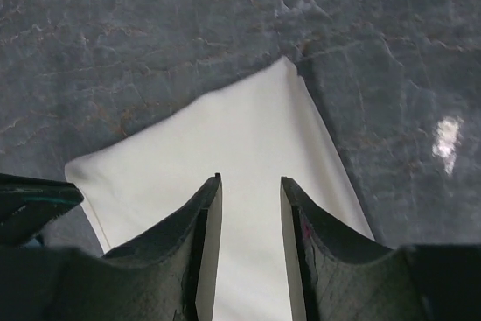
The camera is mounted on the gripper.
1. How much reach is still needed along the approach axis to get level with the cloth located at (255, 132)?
8 centimetres.
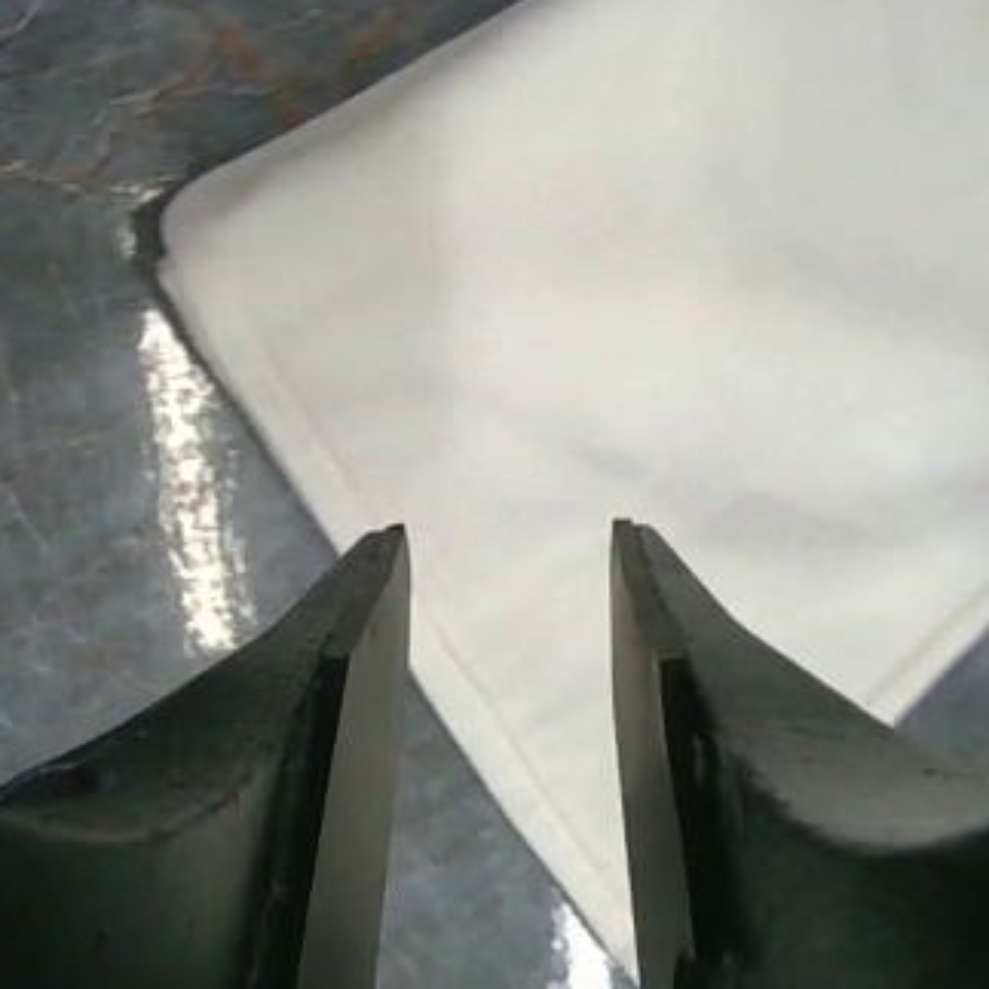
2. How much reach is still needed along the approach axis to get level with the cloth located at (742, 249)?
13 centimetres.
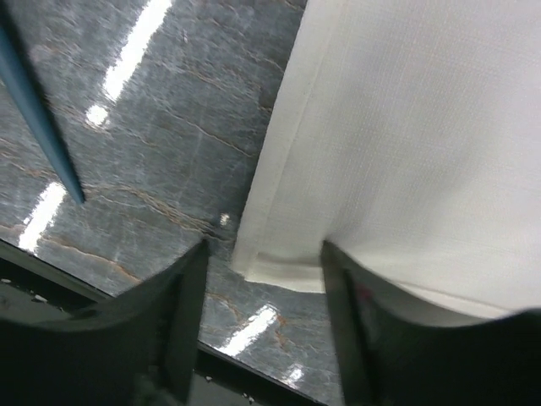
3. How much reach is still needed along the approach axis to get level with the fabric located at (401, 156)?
2 centimetres.
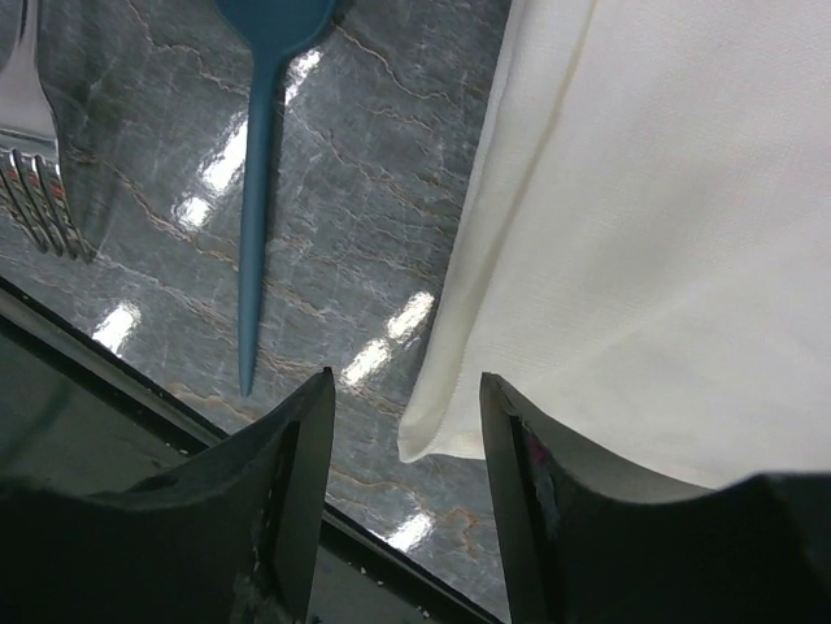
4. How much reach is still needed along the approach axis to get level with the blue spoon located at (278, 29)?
9 centimetres.
